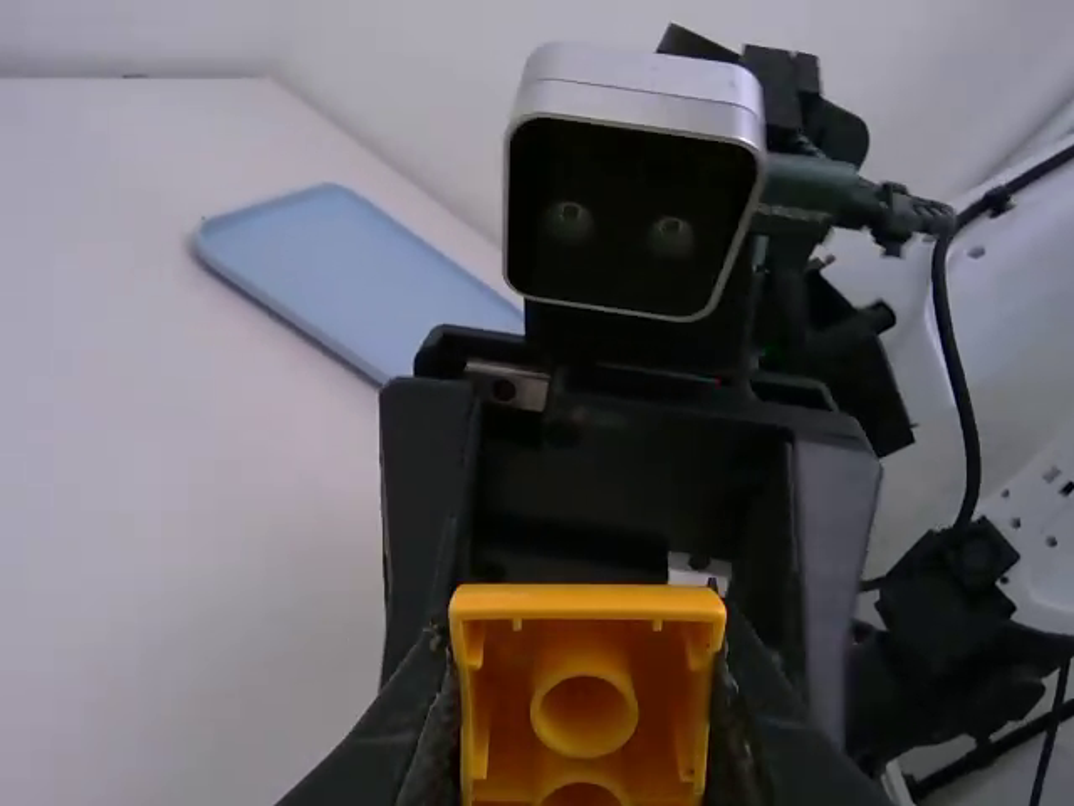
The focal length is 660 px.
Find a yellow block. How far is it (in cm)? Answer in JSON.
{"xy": [635, 655], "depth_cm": 7.9}
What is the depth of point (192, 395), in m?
0.357
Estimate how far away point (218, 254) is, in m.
0.451
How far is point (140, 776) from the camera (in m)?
0.221
